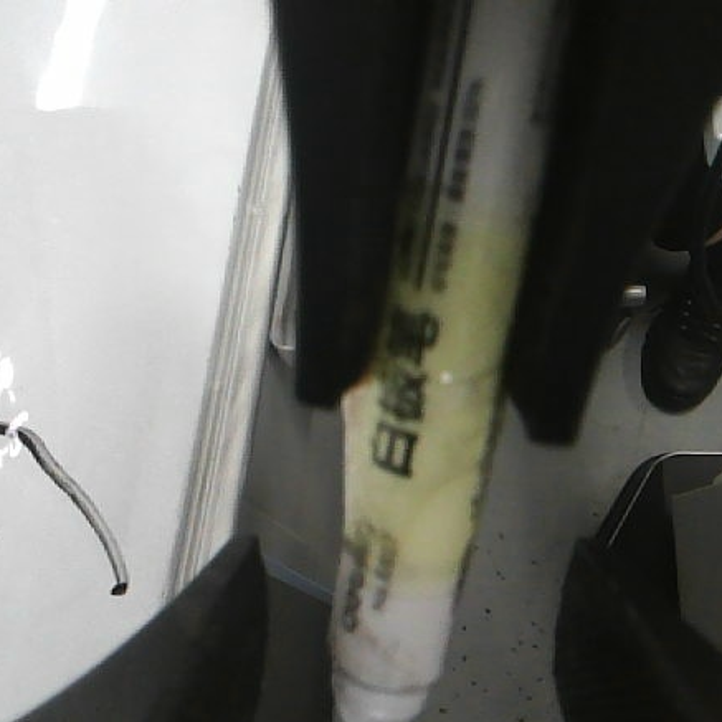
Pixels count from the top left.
claw tip to the marker @ [422, 412] distance: 42mm
